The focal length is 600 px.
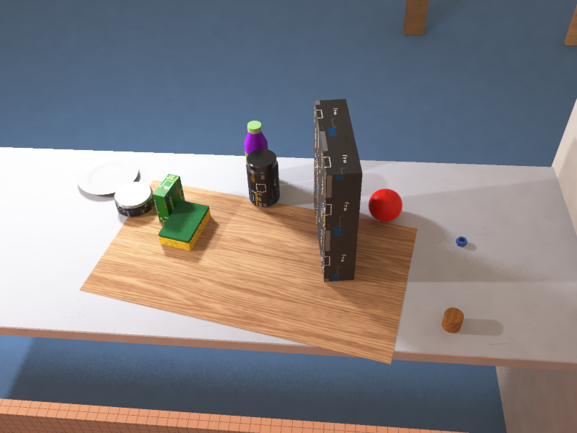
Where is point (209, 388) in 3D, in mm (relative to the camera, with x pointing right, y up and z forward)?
(-236, -514, 1786)

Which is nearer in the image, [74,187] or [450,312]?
[450,312]

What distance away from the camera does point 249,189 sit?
1.301 m

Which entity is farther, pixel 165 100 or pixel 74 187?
pixel 165 100

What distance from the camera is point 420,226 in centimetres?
127.1

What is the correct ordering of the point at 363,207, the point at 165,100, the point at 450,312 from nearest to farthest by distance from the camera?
the point at 450,312
the point at 363,207
the point at 165,100

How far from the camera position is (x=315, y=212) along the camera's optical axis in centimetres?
128.8

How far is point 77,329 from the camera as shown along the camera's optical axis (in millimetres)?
1112

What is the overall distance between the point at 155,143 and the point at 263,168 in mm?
1500

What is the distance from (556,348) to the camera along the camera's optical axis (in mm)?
1053

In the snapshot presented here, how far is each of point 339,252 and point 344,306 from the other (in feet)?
0.341

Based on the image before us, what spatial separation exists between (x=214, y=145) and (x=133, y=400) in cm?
120.4

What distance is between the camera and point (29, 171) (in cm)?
143.5

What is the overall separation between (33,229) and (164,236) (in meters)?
0.307

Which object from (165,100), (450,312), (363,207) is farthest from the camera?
(165,100)

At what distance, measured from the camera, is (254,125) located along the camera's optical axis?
1.272 metres

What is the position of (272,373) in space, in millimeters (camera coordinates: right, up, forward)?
(-47, -477, 1816)

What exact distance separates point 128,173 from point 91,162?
0.102m

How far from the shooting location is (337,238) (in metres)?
1.084

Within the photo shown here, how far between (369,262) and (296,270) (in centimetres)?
14.9

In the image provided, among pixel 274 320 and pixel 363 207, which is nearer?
pixel 274 320

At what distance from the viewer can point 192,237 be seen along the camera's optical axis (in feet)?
4.034

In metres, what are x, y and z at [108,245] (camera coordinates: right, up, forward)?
(-0.379, -0.061, 1.258)
